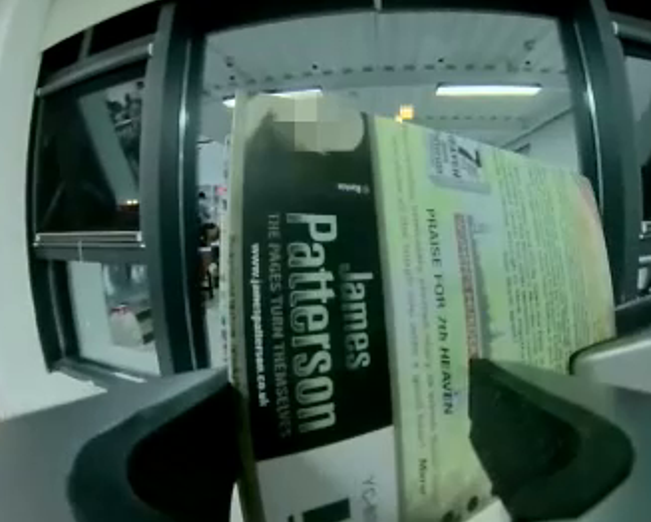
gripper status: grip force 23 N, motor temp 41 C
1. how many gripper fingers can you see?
Two
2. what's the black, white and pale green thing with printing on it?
A paperback book
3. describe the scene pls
A gripper's two dark-tipped fingers are at the bottom of the view, with a printed item turned sideways between them. Behind it are dark-framed windows or glass panels, with a lit interior and a white ceiling visible through them.
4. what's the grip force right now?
23 N
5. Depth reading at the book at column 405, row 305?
About 104 millimeters.
